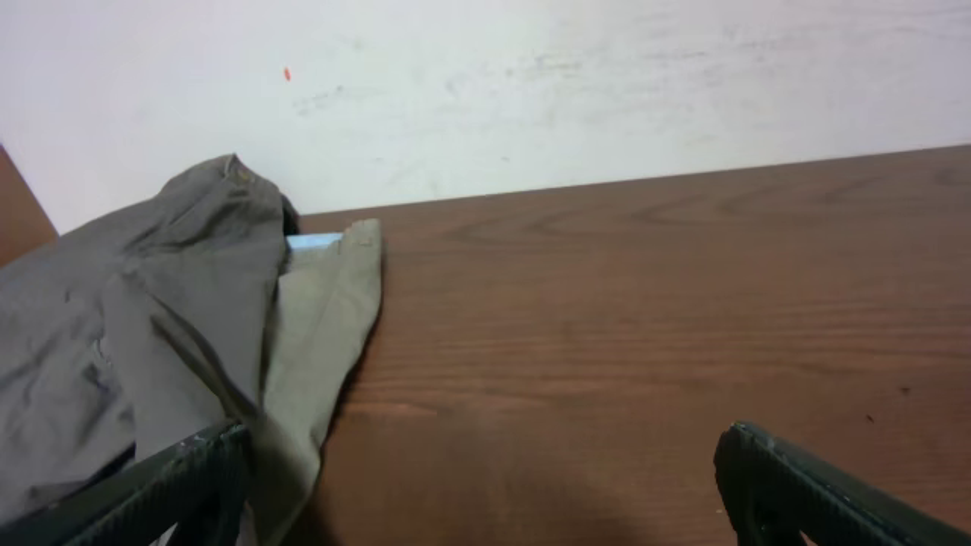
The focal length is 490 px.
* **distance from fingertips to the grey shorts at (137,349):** 218 millimeters
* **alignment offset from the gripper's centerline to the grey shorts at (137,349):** left by 168 millimeters, then down by 64 millimeters
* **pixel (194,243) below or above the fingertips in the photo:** above
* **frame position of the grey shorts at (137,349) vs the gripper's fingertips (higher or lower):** higher
